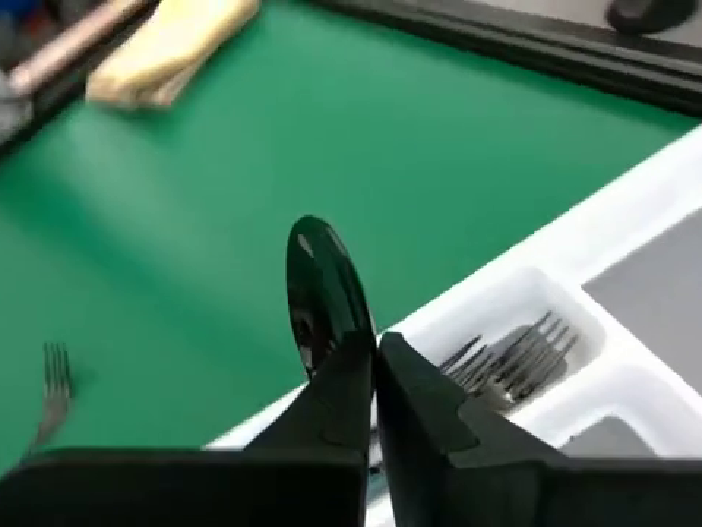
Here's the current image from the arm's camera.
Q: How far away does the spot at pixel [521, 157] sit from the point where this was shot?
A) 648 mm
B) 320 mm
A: B) 320 mm
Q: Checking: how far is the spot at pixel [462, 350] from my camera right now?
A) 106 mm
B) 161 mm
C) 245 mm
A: C) 245 mm
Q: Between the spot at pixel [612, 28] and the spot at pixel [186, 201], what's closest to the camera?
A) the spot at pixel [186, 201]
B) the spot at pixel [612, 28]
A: A) the spot at pixel [186, 201]
